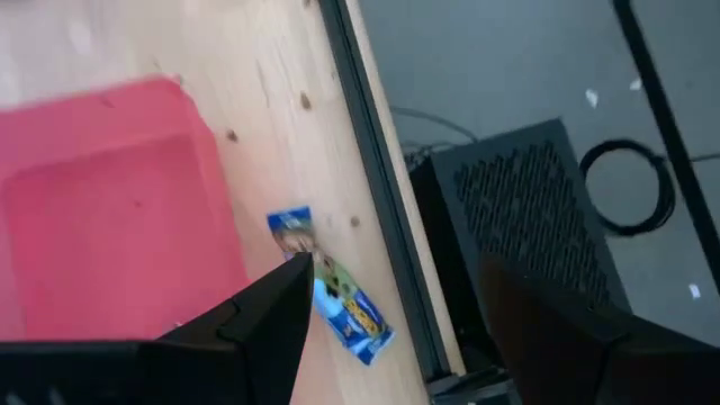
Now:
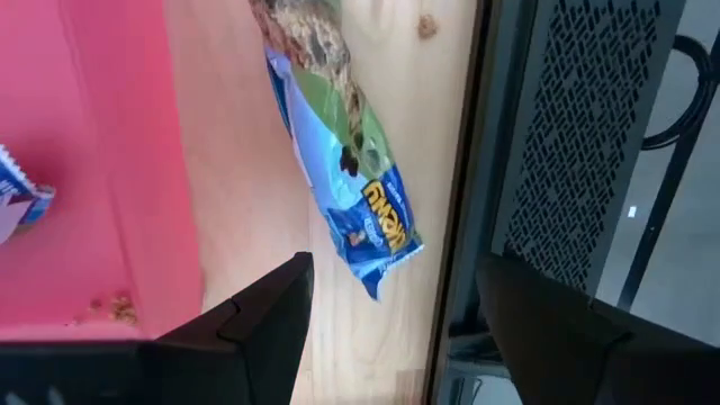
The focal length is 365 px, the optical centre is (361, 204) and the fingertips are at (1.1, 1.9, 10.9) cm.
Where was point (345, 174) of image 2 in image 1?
[331, 298]
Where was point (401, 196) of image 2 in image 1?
[368, 304]
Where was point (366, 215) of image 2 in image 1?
[347, 316]
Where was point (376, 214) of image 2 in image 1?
[353, 315]
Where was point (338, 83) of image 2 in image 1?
[315, 258]
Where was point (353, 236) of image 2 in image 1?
[346, 331]
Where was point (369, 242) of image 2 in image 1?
[354, 331]
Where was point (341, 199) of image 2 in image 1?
[332, 311]
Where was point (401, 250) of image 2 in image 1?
[380, 336]
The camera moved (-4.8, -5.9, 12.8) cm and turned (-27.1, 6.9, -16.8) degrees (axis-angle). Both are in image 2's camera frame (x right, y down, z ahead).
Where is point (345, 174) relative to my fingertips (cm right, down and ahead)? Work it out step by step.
Match in image 1: (331, 298)
Lens distortion: small
Without the rotation = (331, 298) rotated by (27.1, -6.9, 16.8) degrees = (285, 105)
Disparity in y = 105 - 174 = -69 px
Pixels from centre = 105 - 204 = -99 px
Depth = (focal length · move down - pixels from centre · move ahead) / disparity = (365 · (-5.9) - (-99) · 12.8) / (-69) = (-2153.5 - (-1267.2)) / (-69) = -886.3 / (-69) = 12.8 cm
Right of the camera = (x - centre x) · depth / focal length = (345 - 361) · 12.8 / 365 = -0.6 cm
Down from the camera = (y - centre y) · depth / focal length = (174 - 204) · 12.8 / 365 = -1.1 cm
From the fingertips = (right, down, depth) - fingertips = (-0.6, -1.1, 12.8) - (1.1, 1.9, 10.9) = (-1.7, -3.0, 1.9) cm
Between the fingers? no
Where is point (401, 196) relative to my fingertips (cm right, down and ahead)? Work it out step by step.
Match in image 1: (368, 304)
Lens distortion: small
Without the rotation = (368, 304) rotated by (27.1, -6.9, 16.8) degrees = (320, 121)
Disparity in x = 320 - 401 = -81 px
Pixels from centre = 320 - 361 = -41 px
Depth = (focal length · move right - pixels from centre · move ahead) / disparity = (365 · (-4.8) - (-41) · 12.8) / (-81) = (-1752 - (-524.8)) / (-81) = -1227.2 / (-81) = 15.2 cm
Right of the camera = (x - centre x) · depth / focal length = (401 - 361) · 15.2 / 365 = 1.7 cm
Down from the camera = (y - centre y) · depth / focal length = (196 - 204) · 15.2 / 365 = -0.3 cm
From the fingertips = (right, down, depth) - fingertips = (1.7, -0.3, 15.2) - (1.1, 1.9, 10.9) = (0.6, -2.2, 4.3) cm
Between the fingers? no
